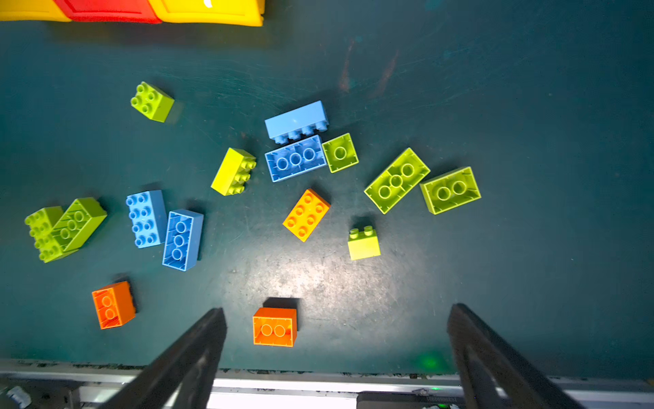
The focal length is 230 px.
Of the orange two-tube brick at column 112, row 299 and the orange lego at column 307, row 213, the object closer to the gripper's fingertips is the orange lego.
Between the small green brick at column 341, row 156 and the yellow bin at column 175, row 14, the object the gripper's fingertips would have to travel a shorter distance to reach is the small green brick.
